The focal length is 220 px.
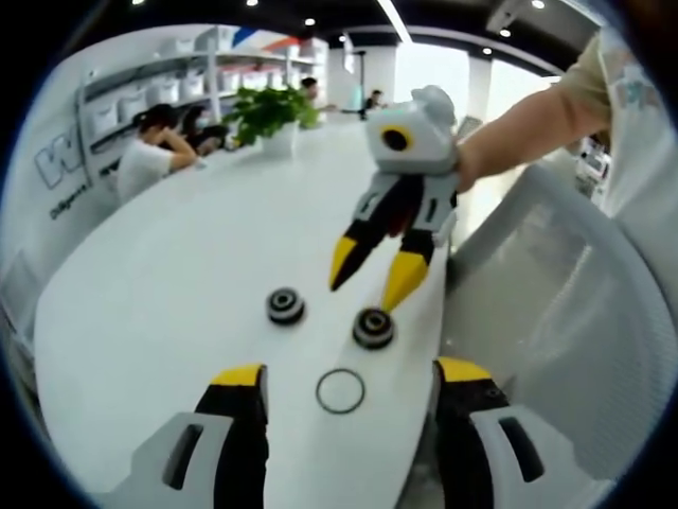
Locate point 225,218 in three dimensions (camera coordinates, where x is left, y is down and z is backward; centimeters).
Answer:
(24.9, -8.7, -41.3)

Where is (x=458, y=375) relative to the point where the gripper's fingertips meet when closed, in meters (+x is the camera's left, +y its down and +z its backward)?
(-0.047, -0.007, 0.033)

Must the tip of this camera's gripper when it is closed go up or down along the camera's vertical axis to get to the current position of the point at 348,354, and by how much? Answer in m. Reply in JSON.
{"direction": "down", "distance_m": 0.032}

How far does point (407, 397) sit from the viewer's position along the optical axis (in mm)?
171

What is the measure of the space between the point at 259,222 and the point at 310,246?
0.14 meters

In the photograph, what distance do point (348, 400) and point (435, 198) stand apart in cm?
18.8

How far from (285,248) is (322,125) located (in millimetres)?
1480

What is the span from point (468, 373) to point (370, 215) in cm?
15.3

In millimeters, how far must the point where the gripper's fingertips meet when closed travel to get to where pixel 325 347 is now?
103

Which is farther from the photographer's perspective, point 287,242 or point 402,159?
point 287,242

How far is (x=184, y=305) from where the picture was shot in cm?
24.3

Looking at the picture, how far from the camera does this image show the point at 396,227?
0.23 m

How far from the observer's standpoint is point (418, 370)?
19.0cm

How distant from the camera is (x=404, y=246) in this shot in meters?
0.17

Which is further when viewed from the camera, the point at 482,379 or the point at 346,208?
the point at 346,208

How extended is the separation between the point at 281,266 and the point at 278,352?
0.13m

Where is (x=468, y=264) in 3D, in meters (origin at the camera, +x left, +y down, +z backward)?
(-0.170, 0.005, -0.280)

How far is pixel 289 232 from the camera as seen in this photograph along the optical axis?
365 millimetres

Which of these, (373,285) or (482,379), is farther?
(373,285)

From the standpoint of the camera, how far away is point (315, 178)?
0.56 meters

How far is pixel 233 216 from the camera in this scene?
418 mm

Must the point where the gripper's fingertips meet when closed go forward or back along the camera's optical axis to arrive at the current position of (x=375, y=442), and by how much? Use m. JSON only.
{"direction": "forward", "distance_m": 0.025}

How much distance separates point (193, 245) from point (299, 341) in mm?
289

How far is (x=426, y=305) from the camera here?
0.25m

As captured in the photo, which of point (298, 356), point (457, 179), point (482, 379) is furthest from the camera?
point (298, 356)

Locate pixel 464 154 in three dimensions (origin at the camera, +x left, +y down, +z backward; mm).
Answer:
(-128, -114, -199)

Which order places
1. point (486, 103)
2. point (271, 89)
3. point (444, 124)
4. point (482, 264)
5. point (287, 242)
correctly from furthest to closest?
point (486, 103), point (271, 89), point (287, 242), point (482, 264), point (444, 124)
